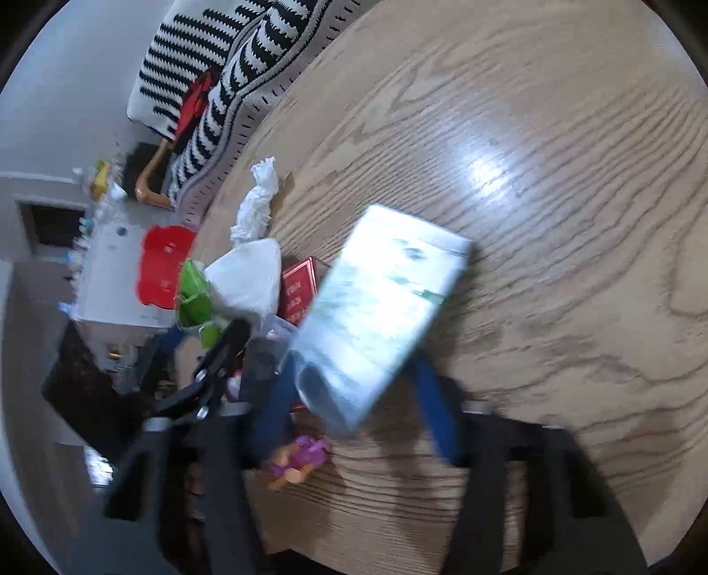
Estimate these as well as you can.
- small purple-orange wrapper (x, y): column 301, row 456
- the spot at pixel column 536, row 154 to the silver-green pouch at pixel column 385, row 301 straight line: 3.9 inches
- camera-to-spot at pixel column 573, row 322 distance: 3.1 inches
